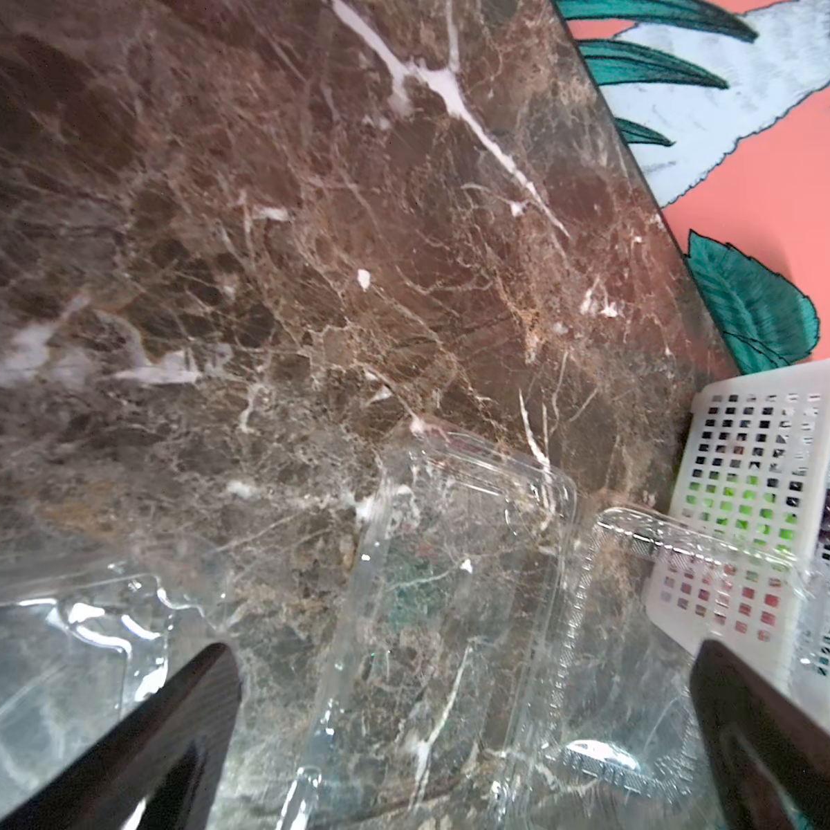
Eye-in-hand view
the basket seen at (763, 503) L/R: right
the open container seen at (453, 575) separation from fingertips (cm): 13.0
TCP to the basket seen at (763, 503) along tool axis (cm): 19.6
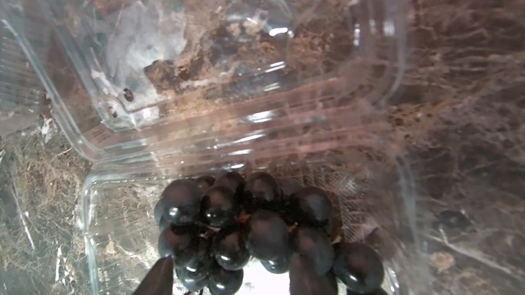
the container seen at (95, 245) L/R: left
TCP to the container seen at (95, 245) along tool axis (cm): 10.4
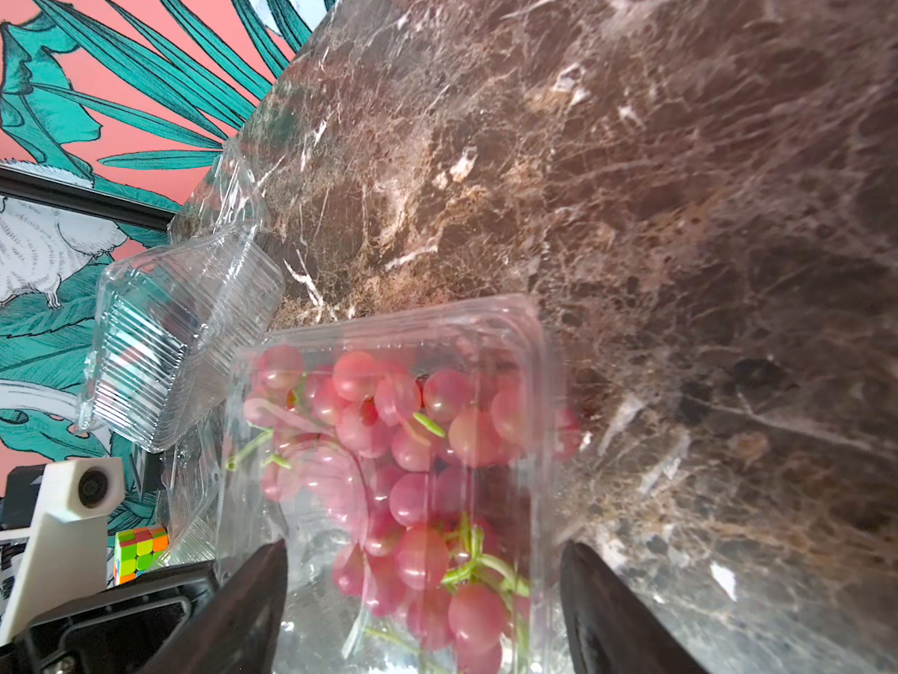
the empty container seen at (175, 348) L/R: left
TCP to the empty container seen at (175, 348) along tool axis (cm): 15.3
